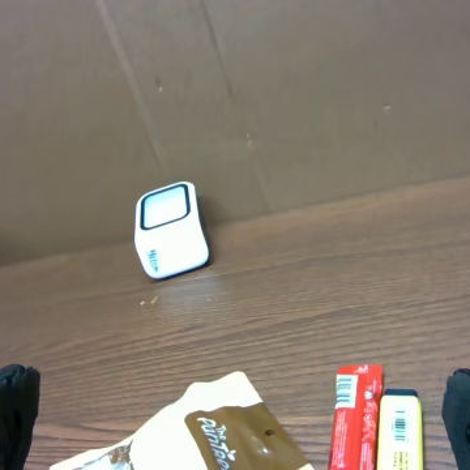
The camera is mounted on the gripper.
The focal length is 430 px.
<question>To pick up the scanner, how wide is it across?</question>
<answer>~90 mm</answer>
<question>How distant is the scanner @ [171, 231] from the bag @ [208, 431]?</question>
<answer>~294 mm</answer>
